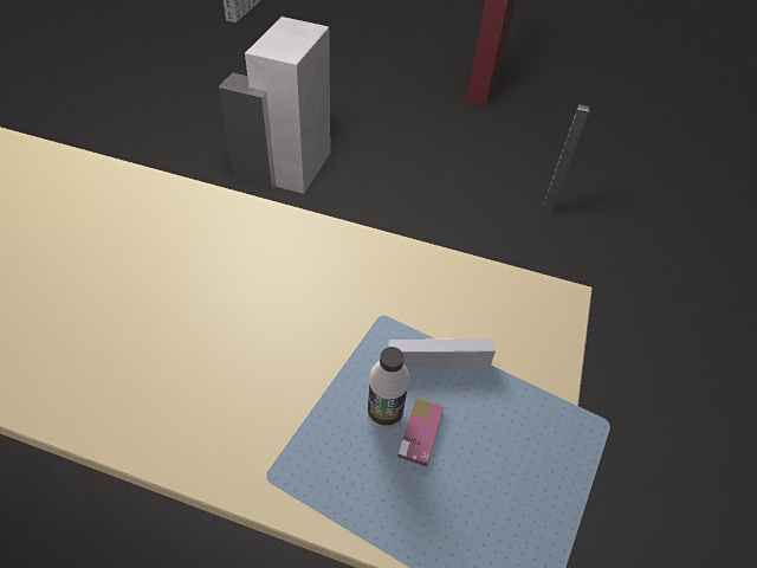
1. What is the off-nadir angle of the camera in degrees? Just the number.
41
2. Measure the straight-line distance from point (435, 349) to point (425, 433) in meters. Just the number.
0.125
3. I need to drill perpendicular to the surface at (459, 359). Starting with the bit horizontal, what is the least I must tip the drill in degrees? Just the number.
0
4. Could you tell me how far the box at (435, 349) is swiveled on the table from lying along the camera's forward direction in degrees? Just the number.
84
